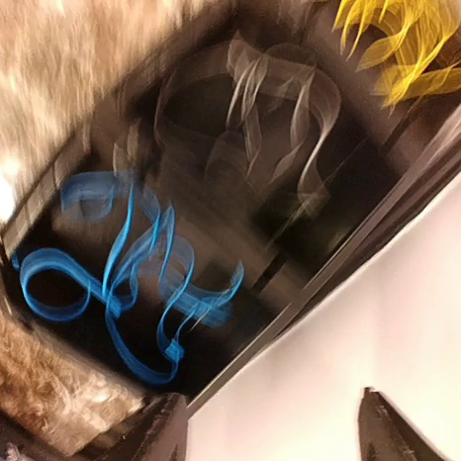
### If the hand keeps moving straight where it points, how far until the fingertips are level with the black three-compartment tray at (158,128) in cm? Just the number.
16.7

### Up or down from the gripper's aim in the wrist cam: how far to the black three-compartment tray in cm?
6.2 up

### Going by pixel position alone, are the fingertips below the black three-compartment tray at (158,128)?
yes

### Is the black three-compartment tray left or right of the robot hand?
left

